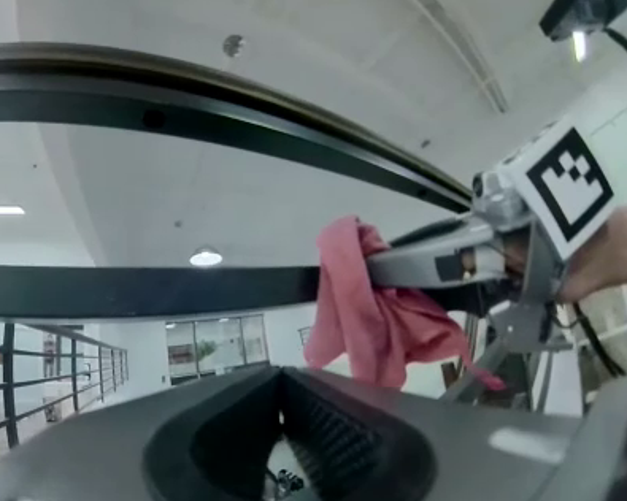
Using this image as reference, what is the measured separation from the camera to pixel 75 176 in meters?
1.32

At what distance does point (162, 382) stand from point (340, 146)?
23.340ft

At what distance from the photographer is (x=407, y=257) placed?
183 mm

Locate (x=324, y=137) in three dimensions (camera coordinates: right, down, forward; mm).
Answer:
(17, -147, 296)

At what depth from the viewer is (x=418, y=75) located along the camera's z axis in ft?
8.23

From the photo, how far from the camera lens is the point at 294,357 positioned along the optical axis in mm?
7581

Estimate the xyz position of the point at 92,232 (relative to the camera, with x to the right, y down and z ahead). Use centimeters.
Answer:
(-251.6, -20.9, 204.5)

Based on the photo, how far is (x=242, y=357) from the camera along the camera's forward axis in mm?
6830

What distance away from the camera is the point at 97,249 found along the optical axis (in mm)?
2379

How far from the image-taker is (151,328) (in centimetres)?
539.5

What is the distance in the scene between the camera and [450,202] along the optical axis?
0.57 m

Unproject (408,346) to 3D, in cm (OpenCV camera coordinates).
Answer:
(7.7, 7.5, 18.1)

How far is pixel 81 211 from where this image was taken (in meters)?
1.68
